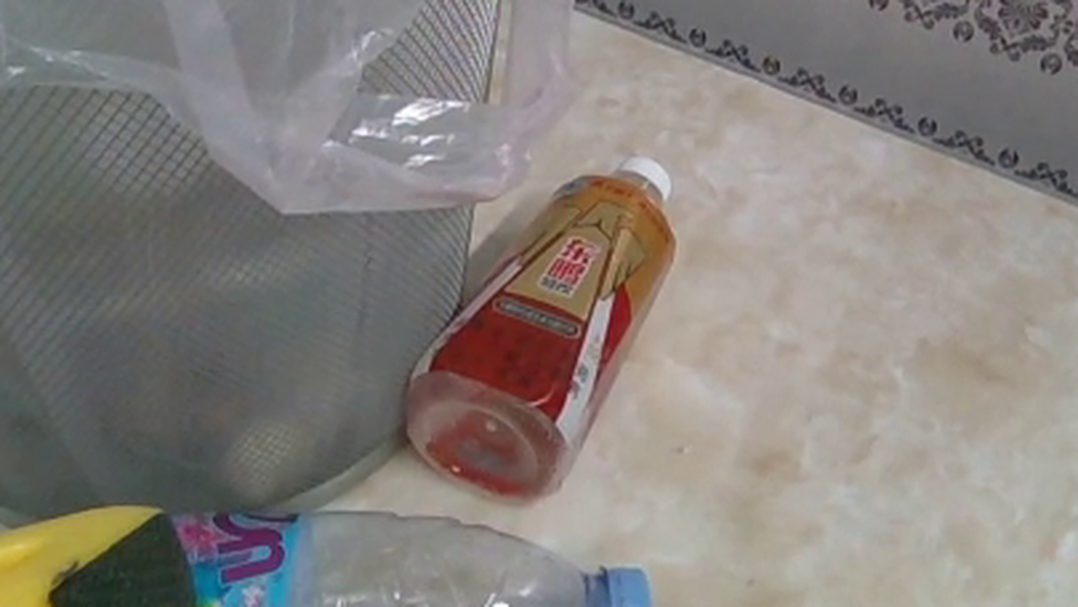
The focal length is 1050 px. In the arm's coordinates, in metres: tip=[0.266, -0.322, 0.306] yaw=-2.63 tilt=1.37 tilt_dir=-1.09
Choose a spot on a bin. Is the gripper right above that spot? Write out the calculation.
Bin: at (131, 153)
Spot straight below the gripper: below the image
Gap right in the image ≈ -0.131 m
Gap up in the image ≈ 0.156 m
Image right, in the arm's axes = (cos(yaw), sin(yaw)) = (cos(-2.63), sin(-2.63)) = (-0.872, -0.490)
Image up, in the arm's axes = (-sin(yaw), cos(yaw)) = (0.490, -0.872)
Move = gap right × image right + gap up × image up = -0.131 × (-0.872, -0.490) + 0.156 × (0.490, -0.872) = (0.191, -0.072) m
New position = tip + move = (0.266, -0.322) + (0.191, -0.072) = (0.457, -0.394) m
Length of the move = √(0.191² + (-0.072)²) = 0.204 m
Lined up (within 0.02 m)? 0.204 ≥ 0.02, so no
